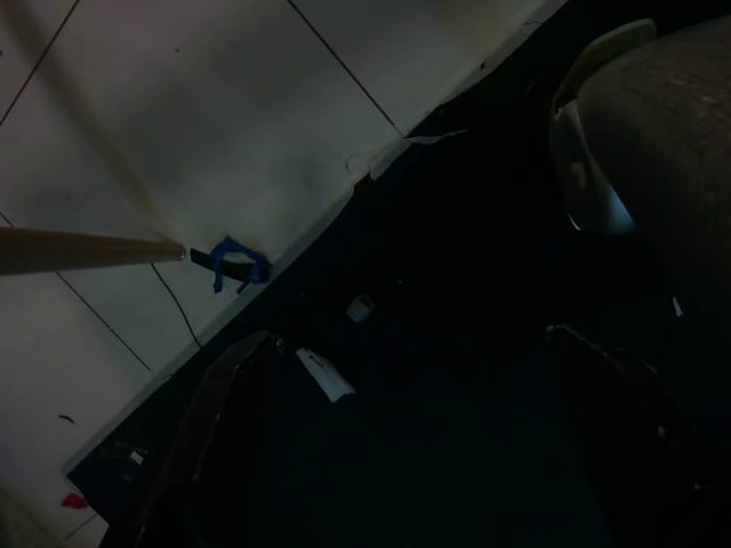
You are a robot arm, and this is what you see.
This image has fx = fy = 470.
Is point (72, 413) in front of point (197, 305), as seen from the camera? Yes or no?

no

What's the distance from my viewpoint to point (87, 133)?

58.2cm

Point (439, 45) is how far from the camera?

50.2cm

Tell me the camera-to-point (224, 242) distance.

58.9cm

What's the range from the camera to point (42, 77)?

57.4cm

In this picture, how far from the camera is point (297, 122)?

54.2cm

